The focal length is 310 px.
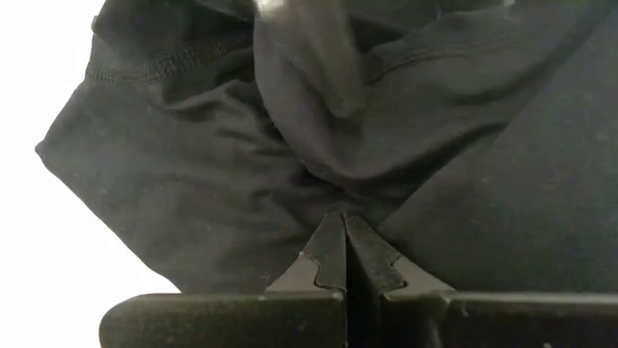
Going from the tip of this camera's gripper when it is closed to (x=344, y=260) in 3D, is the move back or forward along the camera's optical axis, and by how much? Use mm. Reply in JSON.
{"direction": "back", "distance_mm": 37}

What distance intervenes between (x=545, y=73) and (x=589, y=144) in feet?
0.087

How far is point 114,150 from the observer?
0.446ft

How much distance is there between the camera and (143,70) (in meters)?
0.134

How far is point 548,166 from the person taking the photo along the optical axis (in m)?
0.092

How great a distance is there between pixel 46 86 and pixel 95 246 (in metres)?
0.108

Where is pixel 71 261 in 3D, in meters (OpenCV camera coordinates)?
(-0.108, 0.039, 0.140)

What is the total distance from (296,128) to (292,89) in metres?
0.015

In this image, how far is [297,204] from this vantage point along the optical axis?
11.6 cm

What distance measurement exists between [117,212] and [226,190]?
52 millimetres

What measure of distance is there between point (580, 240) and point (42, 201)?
0.724 ft

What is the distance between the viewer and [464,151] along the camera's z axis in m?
0.102

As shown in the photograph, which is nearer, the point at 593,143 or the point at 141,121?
the point at 593,143

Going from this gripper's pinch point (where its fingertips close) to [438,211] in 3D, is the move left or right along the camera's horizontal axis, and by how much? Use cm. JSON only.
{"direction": "right", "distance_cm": 3.0}

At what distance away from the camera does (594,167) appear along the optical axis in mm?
89

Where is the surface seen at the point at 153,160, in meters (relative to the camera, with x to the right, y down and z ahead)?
(-0.066, -0.006, 0.131)

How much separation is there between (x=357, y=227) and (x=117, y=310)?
6.6 cm

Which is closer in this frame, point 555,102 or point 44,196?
point 555,102

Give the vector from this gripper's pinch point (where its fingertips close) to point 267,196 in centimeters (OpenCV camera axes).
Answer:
(-2.6, -1.1, 0.7)

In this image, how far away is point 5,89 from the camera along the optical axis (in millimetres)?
187

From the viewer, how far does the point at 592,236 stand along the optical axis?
0.284 feet

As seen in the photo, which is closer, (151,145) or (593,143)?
(593,143)

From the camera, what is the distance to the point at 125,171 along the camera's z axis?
132 millimetres

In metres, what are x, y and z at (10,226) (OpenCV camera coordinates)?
(-0.148, 0.025, 0.154)

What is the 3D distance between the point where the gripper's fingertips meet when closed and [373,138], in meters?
0.033
